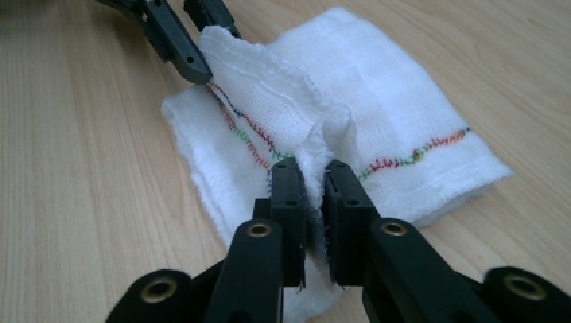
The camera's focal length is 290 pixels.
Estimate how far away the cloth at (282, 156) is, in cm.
15.1
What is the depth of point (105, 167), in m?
0.162
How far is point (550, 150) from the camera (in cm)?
16.6
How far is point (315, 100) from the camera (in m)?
0.100
